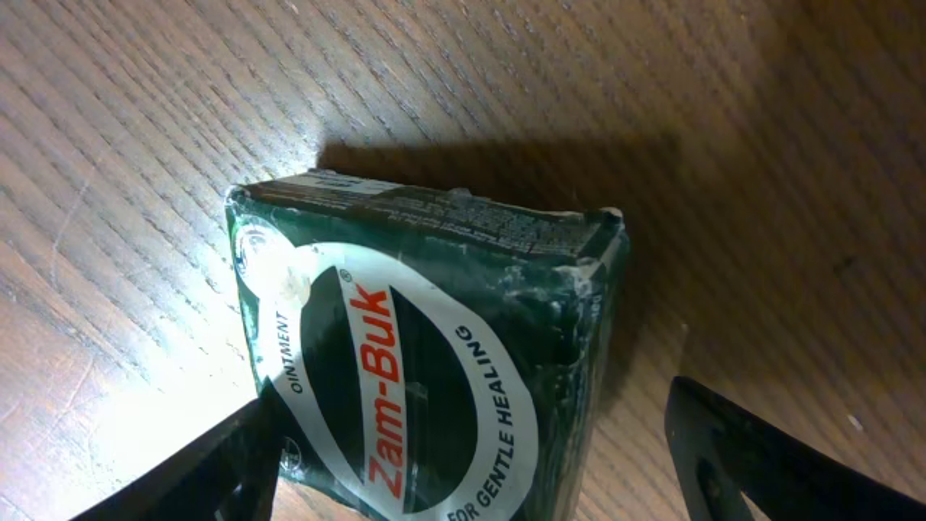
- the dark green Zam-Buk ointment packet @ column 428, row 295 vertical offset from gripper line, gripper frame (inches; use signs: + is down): -1.5
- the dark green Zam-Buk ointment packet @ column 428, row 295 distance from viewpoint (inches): 2.6
